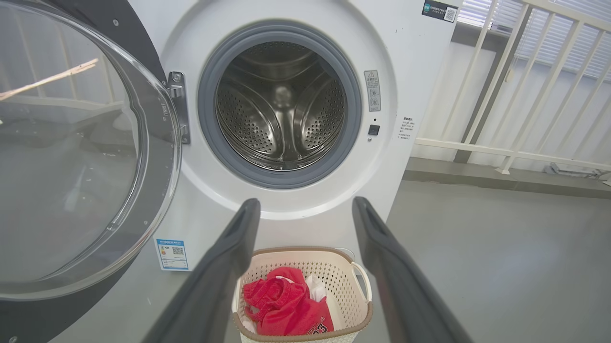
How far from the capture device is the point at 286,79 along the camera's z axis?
0.755 metres

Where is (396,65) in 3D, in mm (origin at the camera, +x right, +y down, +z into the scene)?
(171, -226, 437)

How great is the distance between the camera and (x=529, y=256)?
0.946 m

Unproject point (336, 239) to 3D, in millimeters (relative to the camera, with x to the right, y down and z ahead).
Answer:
(80, 151, 631)

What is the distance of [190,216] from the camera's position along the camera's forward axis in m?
0.557

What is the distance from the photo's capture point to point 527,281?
808 millimetres

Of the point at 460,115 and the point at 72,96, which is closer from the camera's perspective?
the point at 72,96

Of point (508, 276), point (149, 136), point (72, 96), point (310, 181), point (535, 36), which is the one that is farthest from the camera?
point (535, 36)

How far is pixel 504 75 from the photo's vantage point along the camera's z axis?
1.436 metres

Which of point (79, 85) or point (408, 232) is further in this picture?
point (408, 232)

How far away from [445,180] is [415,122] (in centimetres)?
123.9

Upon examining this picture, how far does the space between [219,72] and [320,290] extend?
587mm

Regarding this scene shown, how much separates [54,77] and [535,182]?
2.276 meters

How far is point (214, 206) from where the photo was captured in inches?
21.60

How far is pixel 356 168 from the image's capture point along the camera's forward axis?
0.553 m

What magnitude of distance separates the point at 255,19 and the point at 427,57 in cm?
32.7

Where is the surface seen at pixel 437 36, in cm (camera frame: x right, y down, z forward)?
(24.2, -27.4, 41.8)

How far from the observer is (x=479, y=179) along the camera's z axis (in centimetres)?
153.3

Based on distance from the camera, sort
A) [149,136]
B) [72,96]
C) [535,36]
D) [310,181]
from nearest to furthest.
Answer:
[72,96]
[149,136]
[310,181]
[535,36]

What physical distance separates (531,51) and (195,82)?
1.921 metres

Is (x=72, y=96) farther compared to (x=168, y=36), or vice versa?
(x=168, y=36)

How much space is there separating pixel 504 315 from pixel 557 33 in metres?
1.679

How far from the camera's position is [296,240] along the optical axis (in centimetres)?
61.9
